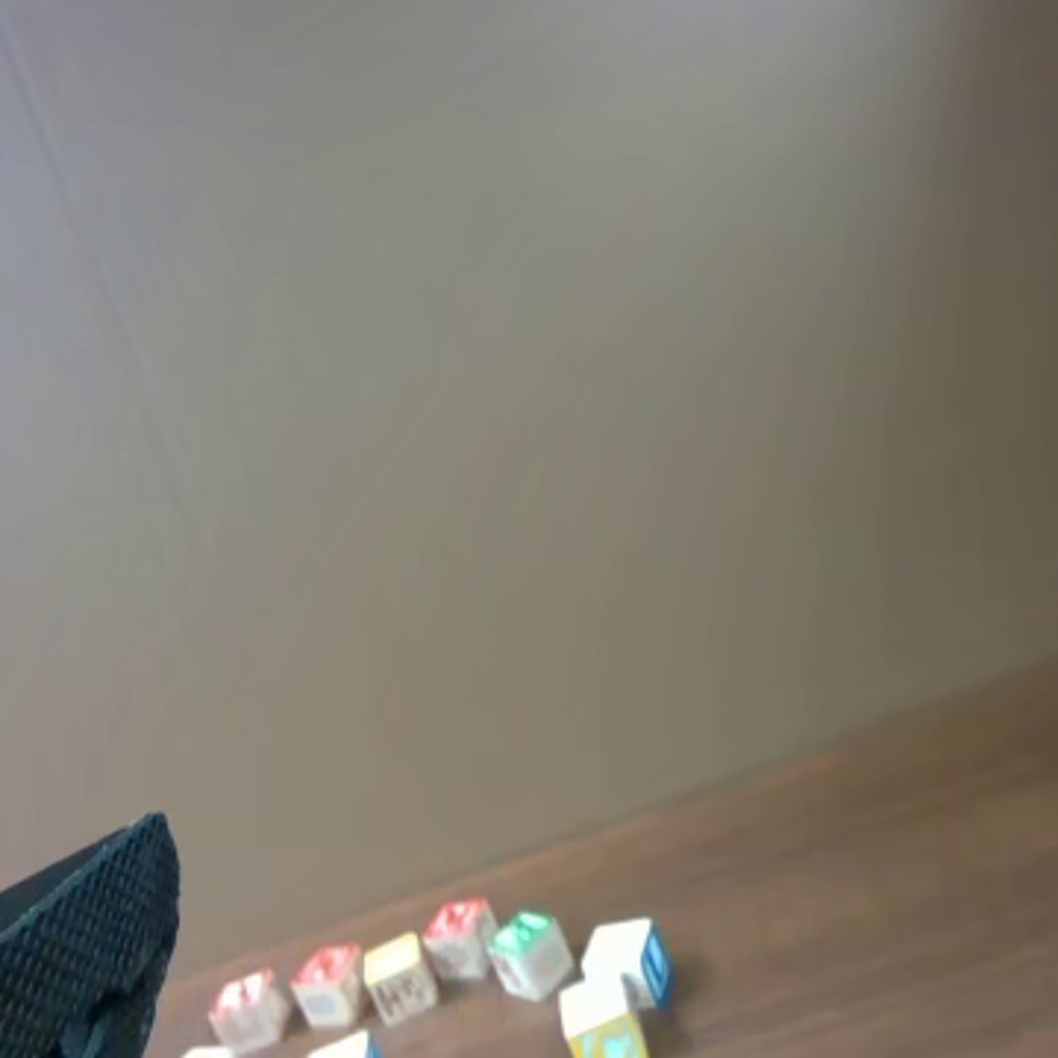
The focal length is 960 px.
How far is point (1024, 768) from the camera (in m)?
0.541
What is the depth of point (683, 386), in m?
0.603
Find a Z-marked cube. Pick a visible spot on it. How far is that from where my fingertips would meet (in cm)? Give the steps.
Where the fingertips would meet: pixel (635, 875), depth ≈ 9.5 cm
Z-marked cube: pixel (533, 956), depth ≈ 49.1 cm
Ahead = object depth - fingertip depth = 49.1 - 9.5 = 39.6 cm
Right of the fingertips ≈ -5.4 cm
Down from the fingertips ≈ 18.8 cm
Distance = sqrt(ahead^2 + right^2 + down^2) = sqrt(39.6^2 + (-5.4)^2 + 18.8^2) = 44.2 cm
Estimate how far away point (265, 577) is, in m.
0.611
